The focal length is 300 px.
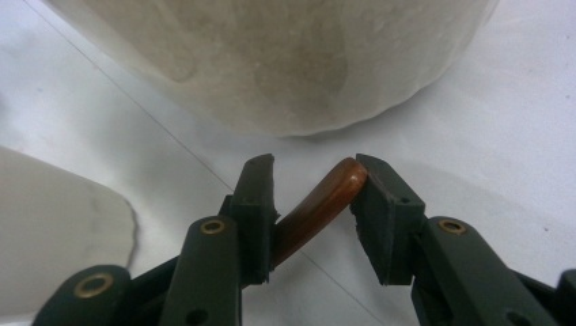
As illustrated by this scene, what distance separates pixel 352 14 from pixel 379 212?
0.05m

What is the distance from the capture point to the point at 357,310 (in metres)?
0.11

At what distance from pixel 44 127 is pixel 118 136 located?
0.07 m

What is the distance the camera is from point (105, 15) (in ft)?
0.22

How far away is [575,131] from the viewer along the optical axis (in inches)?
4.30

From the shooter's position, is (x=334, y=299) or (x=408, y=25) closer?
(x=408, y=25)

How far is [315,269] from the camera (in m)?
0.12

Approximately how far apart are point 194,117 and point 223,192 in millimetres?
51

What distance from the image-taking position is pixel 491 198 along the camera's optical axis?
0.357ft

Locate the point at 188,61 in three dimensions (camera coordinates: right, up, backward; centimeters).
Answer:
(-2.6, 2.6, -7.7)

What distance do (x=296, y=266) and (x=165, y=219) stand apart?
0.07 metres

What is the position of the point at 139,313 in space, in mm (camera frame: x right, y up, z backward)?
(-30, -31, -60)

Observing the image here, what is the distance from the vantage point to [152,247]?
0.467 feet

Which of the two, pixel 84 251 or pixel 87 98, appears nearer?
pixel 84 251

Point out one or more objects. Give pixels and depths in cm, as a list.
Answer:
- container wall (285, 61): 7.5 cm
- spoon handle (319, 208): 8.5 cm

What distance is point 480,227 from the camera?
10.7 centimetres

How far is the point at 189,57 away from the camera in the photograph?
7.6 centimetres

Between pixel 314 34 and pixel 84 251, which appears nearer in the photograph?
pixel 314 34
